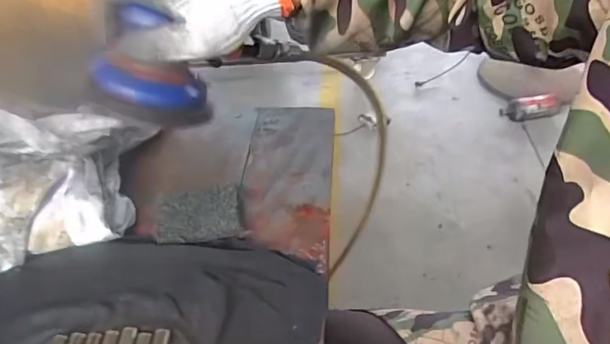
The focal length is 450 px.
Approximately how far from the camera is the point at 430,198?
1.402 m

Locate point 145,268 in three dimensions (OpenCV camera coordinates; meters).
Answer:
(-0.152, 0.092, 0.428)

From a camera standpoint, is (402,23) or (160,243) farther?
(160,243)

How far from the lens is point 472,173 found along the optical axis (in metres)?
1.510

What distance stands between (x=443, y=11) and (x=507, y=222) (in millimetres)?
1122

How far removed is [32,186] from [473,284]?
3.579 feet

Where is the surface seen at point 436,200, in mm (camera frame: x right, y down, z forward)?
(411, 89, 1400)

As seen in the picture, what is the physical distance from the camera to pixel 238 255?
427 millimetres

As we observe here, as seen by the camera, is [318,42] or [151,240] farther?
[151,240]

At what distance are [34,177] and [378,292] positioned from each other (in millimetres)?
921

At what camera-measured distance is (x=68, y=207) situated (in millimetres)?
430

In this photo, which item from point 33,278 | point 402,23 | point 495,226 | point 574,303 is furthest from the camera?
point 495,226

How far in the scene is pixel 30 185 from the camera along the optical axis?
0.444m

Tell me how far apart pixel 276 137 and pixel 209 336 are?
0.896 ft

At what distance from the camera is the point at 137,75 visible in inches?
14.09

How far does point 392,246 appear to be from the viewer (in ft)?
4.132

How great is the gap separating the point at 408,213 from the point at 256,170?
35.53 inches

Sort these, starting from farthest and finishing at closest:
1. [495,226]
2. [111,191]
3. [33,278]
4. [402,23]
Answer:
[495,226] → [111,191] → [33,278] → [402,23]

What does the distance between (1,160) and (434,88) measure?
1.644 m

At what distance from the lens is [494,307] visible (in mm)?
486

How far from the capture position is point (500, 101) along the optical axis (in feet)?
5.584

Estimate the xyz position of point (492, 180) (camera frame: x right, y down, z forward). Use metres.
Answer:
(0.618, 0.027, 1.481)

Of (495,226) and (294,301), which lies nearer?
(294,301)
